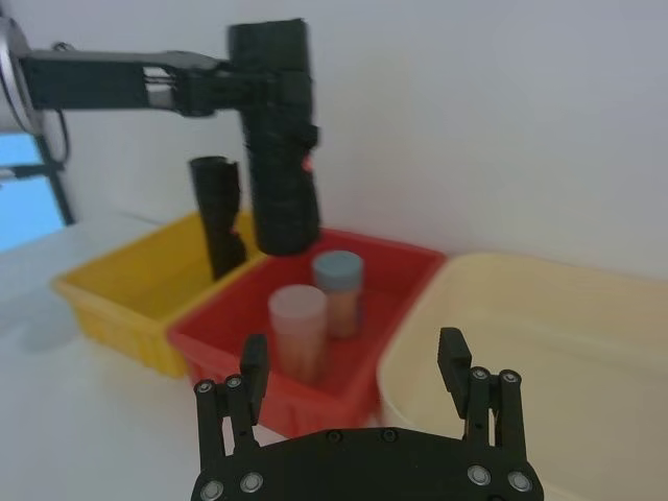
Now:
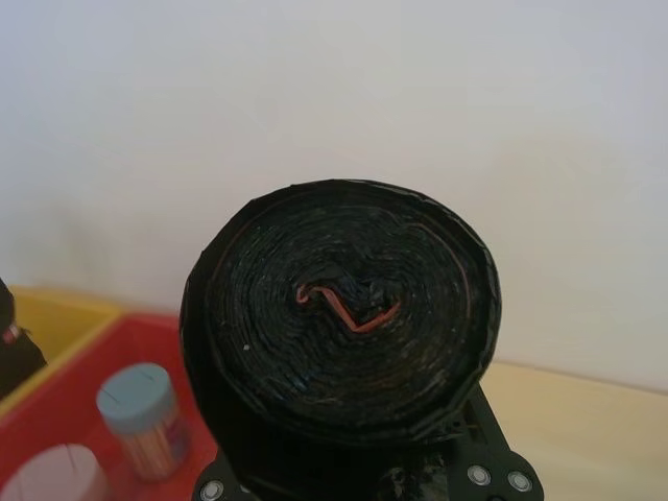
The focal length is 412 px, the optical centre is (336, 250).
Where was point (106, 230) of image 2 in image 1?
hidden
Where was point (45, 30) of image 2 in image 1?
out of view
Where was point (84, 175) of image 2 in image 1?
hidden
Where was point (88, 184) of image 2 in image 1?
hidden
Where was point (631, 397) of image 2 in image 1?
out of view
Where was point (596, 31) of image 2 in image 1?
out of view
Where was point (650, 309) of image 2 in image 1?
out of view
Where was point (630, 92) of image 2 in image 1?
out of view
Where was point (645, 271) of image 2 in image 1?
out of view
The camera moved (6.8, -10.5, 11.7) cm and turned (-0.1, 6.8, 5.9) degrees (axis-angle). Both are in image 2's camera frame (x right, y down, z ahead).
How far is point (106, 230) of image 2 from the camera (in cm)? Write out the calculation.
In image 1: hidden, so can't triangulate
Depth ≈ 46.9 cm
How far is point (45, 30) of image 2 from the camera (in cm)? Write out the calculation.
In image 1: out of view, so can't triangulate
Depth ≈ 34.8 cm
